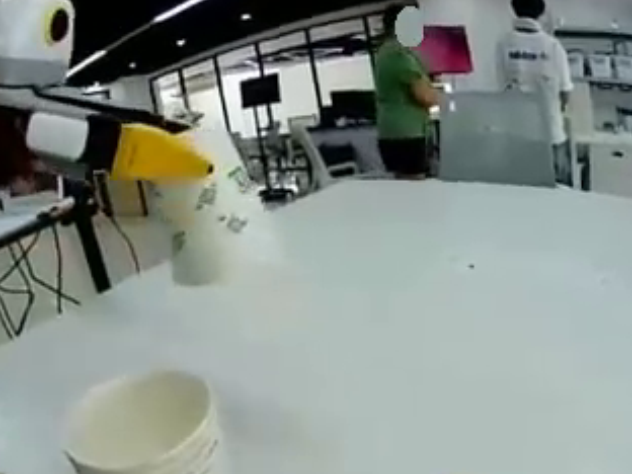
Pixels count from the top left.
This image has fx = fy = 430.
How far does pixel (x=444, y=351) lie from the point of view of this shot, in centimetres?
38.7 centimetres

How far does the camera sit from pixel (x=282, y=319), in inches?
19.0 inches

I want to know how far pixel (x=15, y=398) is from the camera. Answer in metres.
0.348 metres

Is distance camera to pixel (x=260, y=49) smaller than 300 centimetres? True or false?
false

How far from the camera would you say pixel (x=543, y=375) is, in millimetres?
327 millimetres

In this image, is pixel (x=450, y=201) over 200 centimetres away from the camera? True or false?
false

